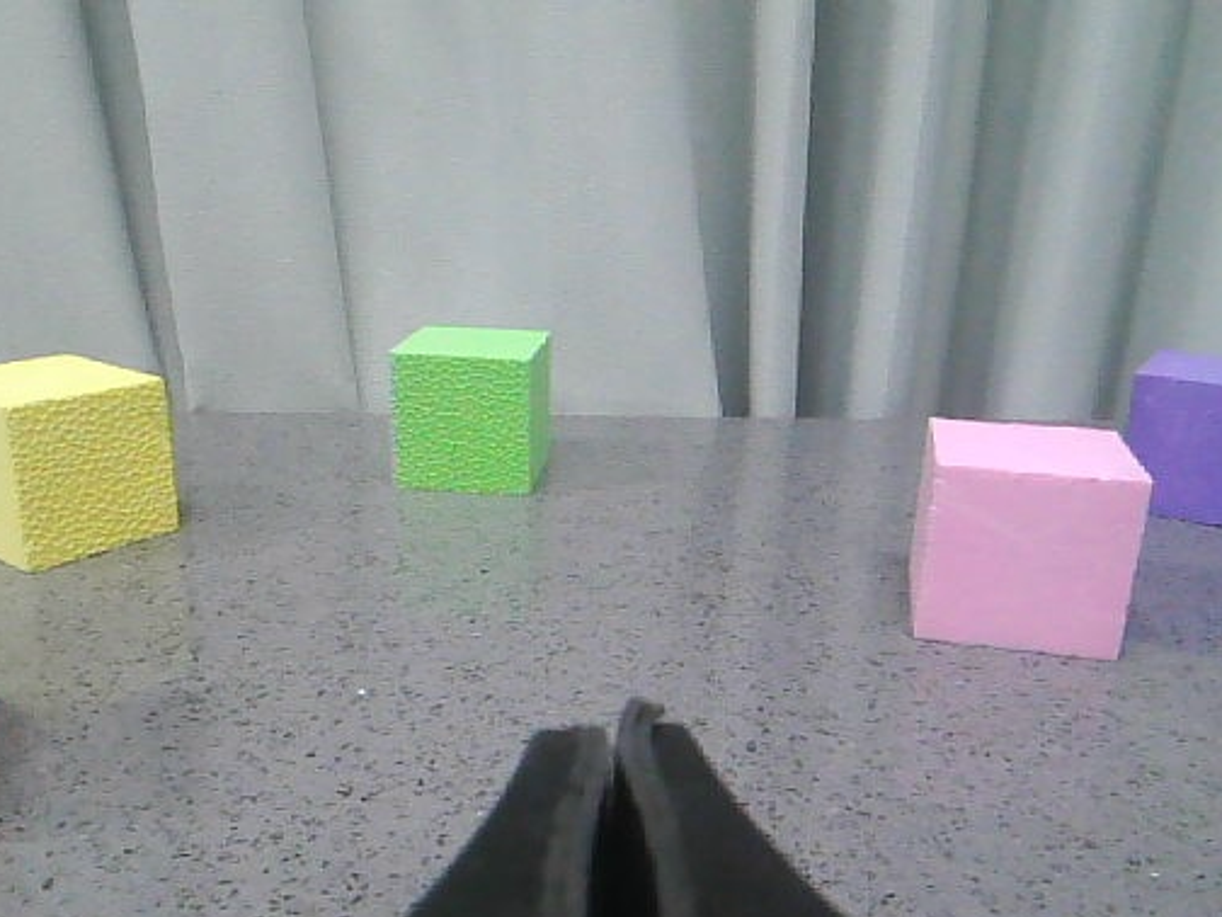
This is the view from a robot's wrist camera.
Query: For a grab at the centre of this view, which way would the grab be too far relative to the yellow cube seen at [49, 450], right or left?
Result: Right
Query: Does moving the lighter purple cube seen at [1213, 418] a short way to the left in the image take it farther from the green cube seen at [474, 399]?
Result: No
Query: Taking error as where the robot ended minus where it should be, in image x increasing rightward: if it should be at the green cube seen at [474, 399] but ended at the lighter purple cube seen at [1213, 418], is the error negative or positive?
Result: Positive
